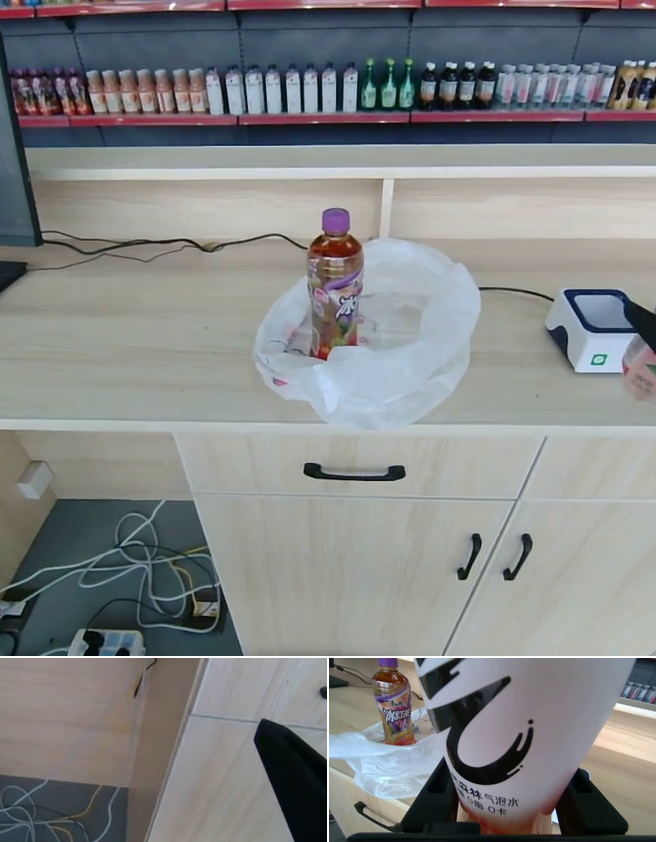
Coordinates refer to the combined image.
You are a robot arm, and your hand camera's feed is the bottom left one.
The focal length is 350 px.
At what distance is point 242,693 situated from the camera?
52.1 cm

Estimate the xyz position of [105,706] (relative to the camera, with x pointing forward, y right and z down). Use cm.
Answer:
(111.5, -18.3, -13.7)

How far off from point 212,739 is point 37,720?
74.9 cm

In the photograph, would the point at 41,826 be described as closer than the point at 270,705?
No

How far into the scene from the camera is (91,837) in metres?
1.228

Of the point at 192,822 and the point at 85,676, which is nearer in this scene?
the point at 192,822

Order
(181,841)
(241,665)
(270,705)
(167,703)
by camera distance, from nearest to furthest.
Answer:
(241,665) < (270,705) < (167,703) < (181,841)

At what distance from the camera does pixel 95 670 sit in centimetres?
101.8

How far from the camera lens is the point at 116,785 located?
1392 millimetres

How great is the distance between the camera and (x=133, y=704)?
43.82 inches

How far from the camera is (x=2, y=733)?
46.09 inches

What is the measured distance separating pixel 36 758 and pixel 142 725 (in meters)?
0.466

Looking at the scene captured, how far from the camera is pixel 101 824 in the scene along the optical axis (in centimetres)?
126.7

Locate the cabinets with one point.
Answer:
[227,812]

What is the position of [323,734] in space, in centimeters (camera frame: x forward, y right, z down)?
(58.8, 23.9, -2.4)

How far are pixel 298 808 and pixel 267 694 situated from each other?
0.432 metres

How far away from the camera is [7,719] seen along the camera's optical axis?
112.8cm

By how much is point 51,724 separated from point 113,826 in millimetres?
425
